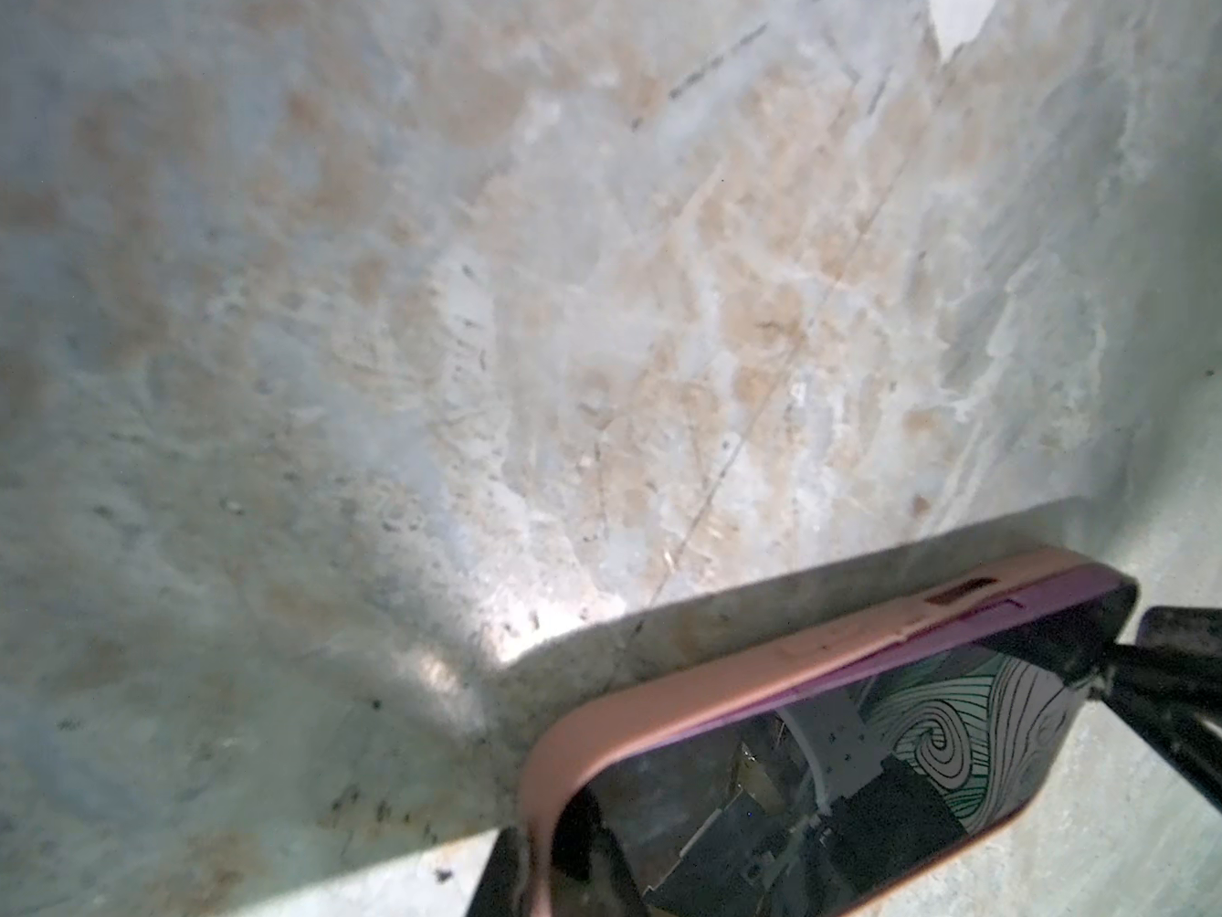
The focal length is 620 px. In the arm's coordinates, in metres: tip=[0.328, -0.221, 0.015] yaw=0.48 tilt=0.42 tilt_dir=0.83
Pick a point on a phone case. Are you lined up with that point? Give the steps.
Phone case: pixel (637, 714)
Where the gripper would land: (547, 861)
Gap right in the picture ≈ 0.015 m
Gap up in the picture ≈ 0.019 m
Picture right, in the arm's axes = (cos(yaw), sin(yaw)) = (cos(0.48), sin(0.48)) = (0.887, 0.462)
Picture up, in the arm's axes = (-sin(yaw), cos(yaw)) = (-0.462, 0.887)
Move = gap right × picture right + gap up × picture up = 0.015 × (0.887, 0.462) + 0.019 × (-0.462, 0.887) = (0.005, 0.024) m
Target = tip + move = (0.328, -0.221) + (0.005, 0.024) = (0.333, -0.197) m
Length of the move = √(0.005² + 0.024²) = 0.025 m
Lined up (within 0.02 m)? 0.025 ≥ 0.02, so no
